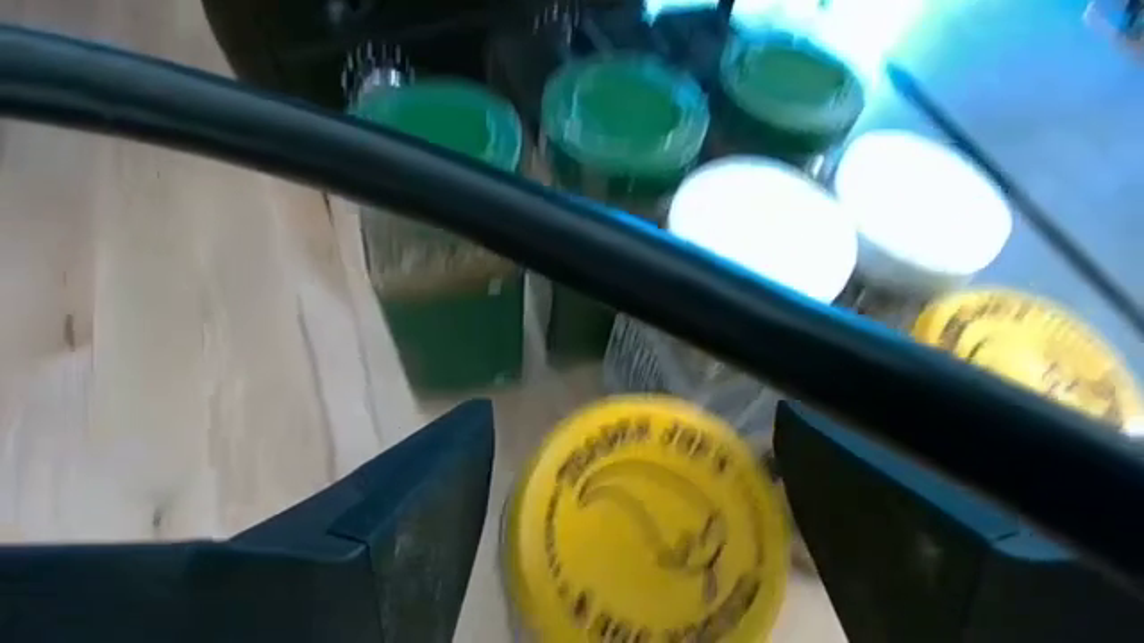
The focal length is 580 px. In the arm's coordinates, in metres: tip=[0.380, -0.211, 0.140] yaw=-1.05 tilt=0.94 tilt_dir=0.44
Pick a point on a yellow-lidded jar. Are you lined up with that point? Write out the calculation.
Yellow-lidded jar: at (1003, 329)
Spot straight below the gripper: (634, 422)
Offset right in the picture ≈ 0.079 m
Offset up in the picture ≈ 0.021 m
Picture right, in the arm's axes = (cos(yaw), sin(yaw)) = (cos(-1.05), sin(-1.05)) = (0.498, -0.867)
Picture up, in the arm's axes = (-sin(yaw), cos(yaw)) = (0.867, 0.498)
Move = offset right × picture right + offset up × picture up = 0.079 × (0.498, -0.867) + 0.021 × (0.867, 0.498) = (0.058, -0.058) m
New position = tip + move = (0.380, -0.211) + (0.058, -0.058) = (0.438, -0.269) m
Length of the move = √(0.058² + (-0.058)²) = 0.082 m
Lined up (within 0.02 m)? 0.082 ≥ 0.02, so no
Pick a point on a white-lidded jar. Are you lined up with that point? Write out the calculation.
White-lidded jar: at (926, 206)
Spot straight below the gripper: (634, 422)
Offset right in the picture ≈ 0.077 m
Offset up in the picture ≈ 0.060 m
Picture right, in the arm's axes = (cos(yaw), sin(yaw)) = (cos(-1.05), sin(-1.05)) = (0.498, -0.867)
Picture up, in the arm's axes = (-sin(yaw), cos(yaw)) = (0.867, 0.498)
Move = offset right × picture right + offset up × picture up = 0.077 × (0.498, -0.867) + 0.060 × (0.867, 0.498) = (0.090, -0.037) m
New position = tip + move = (0.380, -0.211) + (0.090, -0.037) = (0.470, -0.248) m
Length of the move = √(0.090² + (-0.037)²) = 0.097 m
Lined up (within 0.02 m)? 0.097 ≥ 0.02, so no
